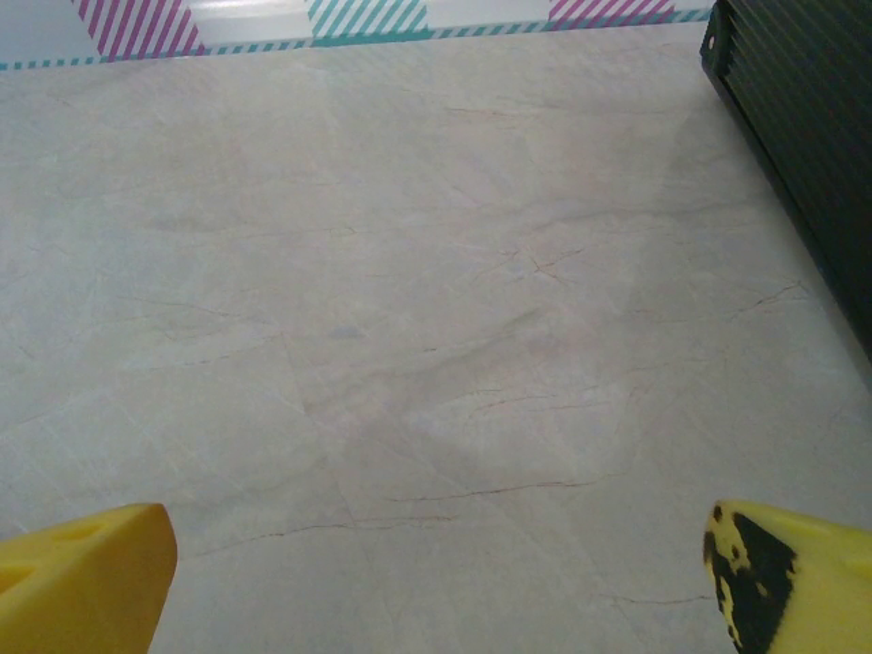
### What's the distance from the claw tips to the black case near x=804, y=150?
[1] 351 mm
[2] 204 mm
2

